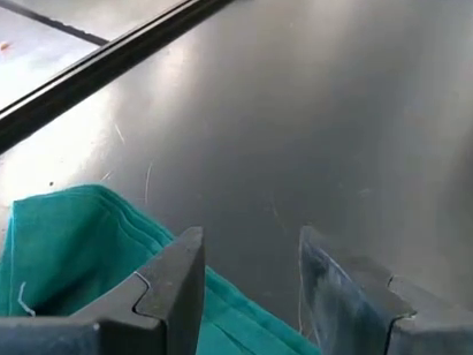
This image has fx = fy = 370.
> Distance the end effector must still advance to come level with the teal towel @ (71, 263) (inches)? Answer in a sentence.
Along where the gripper points, the separation between its tips and the teal towel @ (71, 263) is 3.7 in.
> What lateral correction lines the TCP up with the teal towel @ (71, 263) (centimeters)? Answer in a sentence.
The left/right displacement of the teal towel @ (71, 263) relative to the tool tip is 10.0 cm left.
